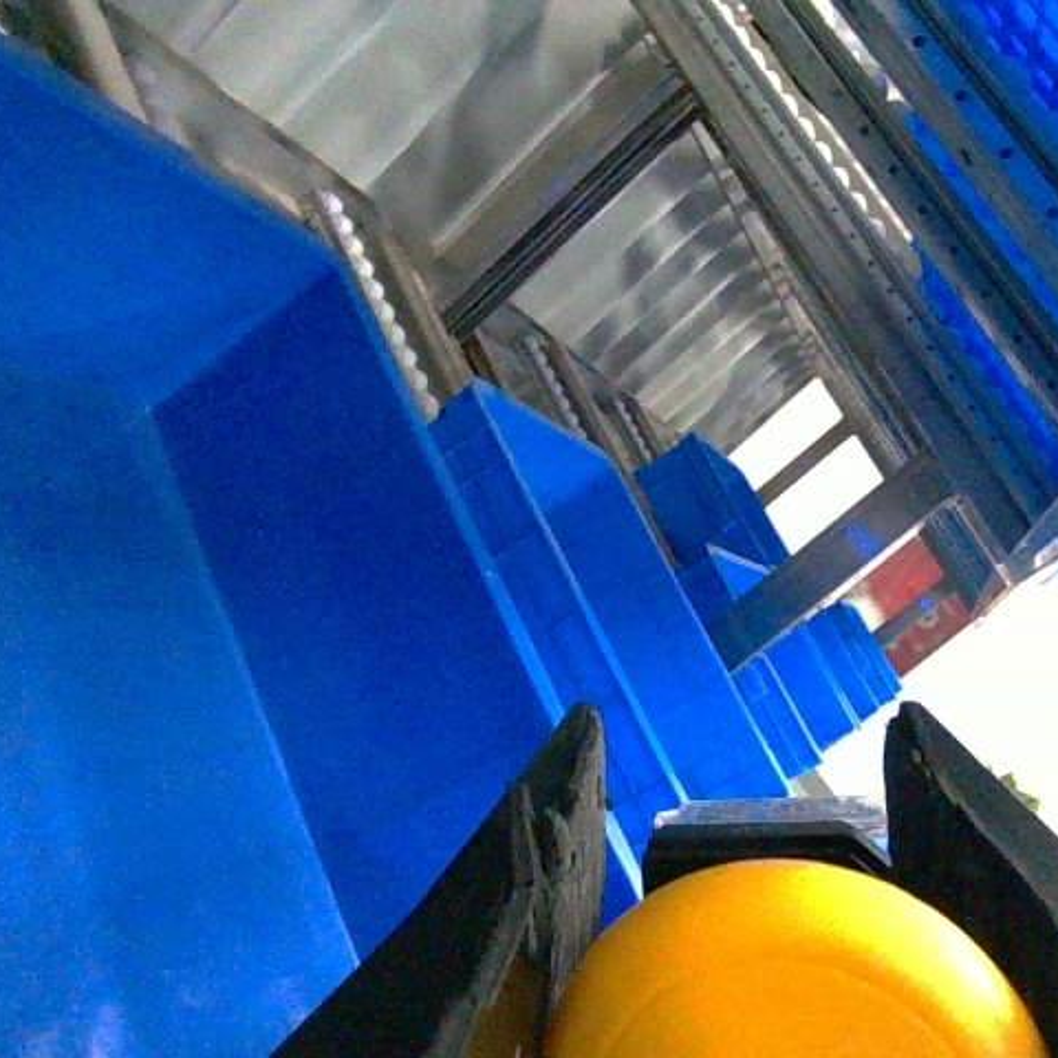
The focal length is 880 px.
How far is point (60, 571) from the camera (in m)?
0.464
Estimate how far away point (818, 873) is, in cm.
7.1
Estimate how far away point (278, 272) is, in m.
0.541
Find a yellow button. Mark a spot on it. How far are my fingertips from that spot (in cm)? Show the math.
Where the fingertips would meet: at (734, 726), depth: about 10.2 cm
Yellow button: at (803, 970), depth: about 6.3 cm
Ahead = object depth - fingertip depth = 6.3 - 10.2 = -3.9 cm
Right of the fingertips: about 0.2 cm
Down from the fingertips: about 1.0 cm
Straight-line distance = sqrt(ahead^2 + right^2 + down^2) = sqrt((-3.9)^2 + 0.2^2 + 1.0^2) = 4.0 cm
